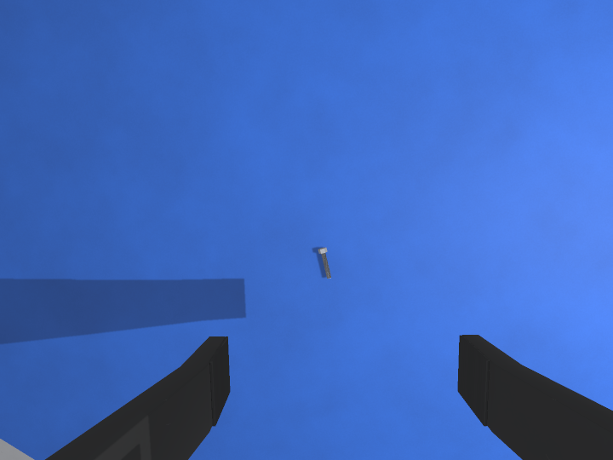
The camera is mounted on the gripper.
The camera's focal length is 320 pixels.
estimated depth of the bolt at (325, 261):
19.8 cm
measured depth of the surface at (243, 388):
21.2 cm
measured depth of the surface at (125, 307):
21.1 cm
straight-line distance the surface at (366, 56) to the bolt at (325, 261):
12.5 cm
